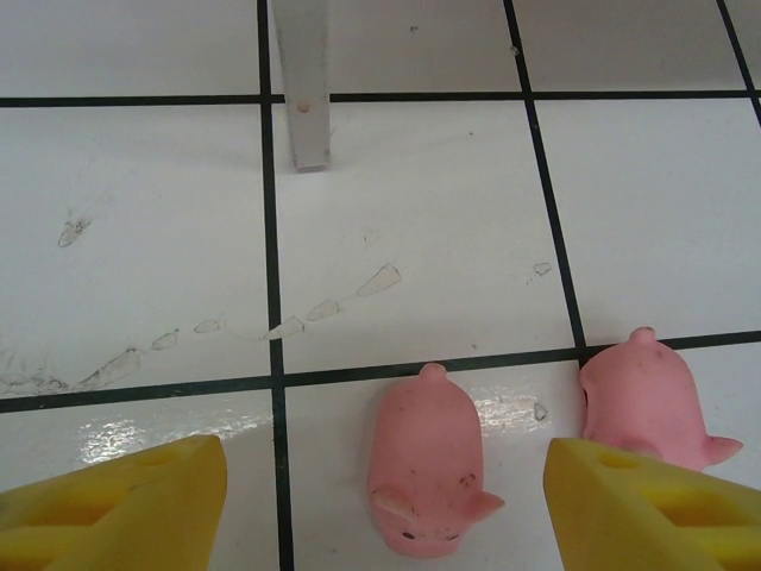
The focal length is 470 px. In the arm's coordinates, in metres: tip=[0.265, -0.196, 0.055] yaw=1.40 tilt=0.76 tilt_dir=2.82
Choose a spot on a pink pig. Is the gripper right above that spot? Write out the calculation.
Pink pig: at (426, 493)
Going straight down, the gripper lands at: (364, 450)
Offset right in the picture ≈ 0.014 m
Offset up in the picture ≈ -0.009 m
Picture right, in the arm's axes = (cos(yaw), sin(yaw)) = (cos(1.40), sin(1.40)) = (0.170, 0.985)
Picture up, in the arm's axes = (-sin(yaw), cos(yaw)) = (-0.985, 0.170)
Move = offset right × picture right + offset up × picture up = 0.014 × (0.170, 0.985) + (-0.009) × (-0.985, 0.170) = (0.011, 0.012) m
Target = tip + move = (0.265, -0.196) + (0.011, 0.012) = (0.276, -0.184) m
Length of the move = √(0.011² + 0.012²) = 0.016 m
Lined up (within 0.02 m)? 0.016 < 0.02, so yes
